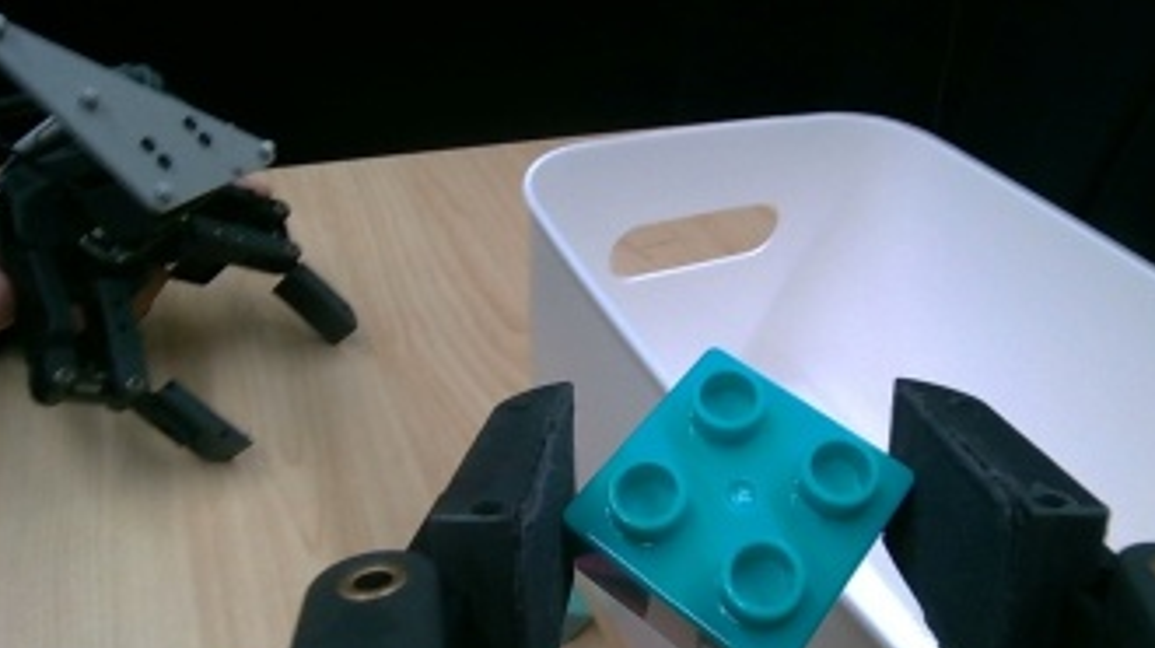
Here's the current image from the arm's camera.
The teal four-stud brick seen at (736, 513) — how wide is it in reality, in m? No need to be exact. It's about 0.03 m across.
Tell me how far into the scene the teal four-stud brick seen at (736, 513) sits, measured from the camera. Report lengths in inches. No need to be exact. It's about 4 in away.
